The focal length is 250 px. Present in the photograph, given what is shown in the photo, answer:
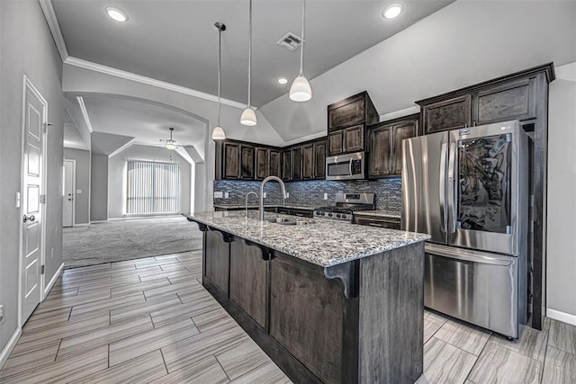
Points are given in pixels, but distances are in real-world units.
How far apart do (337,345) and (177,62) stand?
4.00 m

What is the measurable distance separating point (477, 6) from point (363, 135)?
196cm

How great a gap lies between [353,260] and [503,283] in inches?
72.6

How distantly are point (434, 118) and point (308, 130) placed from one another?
288 centimetres

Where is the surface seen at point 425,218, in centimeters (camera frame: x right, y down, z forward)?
(145, 28, 262)

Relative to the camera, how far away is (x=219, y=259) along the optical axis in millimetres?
2768

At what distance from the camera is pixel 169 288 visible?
3156 millimetres

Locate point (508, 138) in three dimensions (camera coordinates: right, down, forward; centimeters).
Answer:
(190, -46, 213)

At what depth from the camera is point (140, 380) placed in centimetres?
161

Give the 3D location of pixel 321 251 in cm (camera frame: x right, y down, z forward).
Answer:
(16, 29, 119)

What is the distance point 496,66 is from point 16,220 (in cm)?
466

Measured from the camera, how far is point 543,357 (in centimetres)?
187

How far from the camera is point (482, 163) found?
227cm

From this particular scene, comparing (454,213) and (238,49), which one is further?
(238,49)

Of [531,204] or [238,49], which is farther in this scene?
[238,49]

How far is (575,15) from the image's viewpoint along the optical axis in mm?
2070

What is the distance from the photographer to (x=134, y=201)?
10492mm

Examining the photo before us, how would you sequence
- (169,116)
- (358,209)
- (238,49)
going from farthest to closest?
(169,116) > (358,209) > (238,49)

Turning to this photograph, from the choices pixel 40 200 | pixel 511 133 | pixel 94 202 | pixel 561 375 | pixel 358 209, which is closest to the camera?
pixel 561 375

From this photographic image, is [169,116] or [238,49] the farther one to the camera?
[169,116]

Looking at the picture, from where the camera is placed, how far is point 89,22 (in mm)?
2771

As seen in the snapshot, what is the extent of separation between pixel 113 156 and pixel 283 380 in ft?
35.9

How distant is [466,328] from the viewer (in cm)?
229
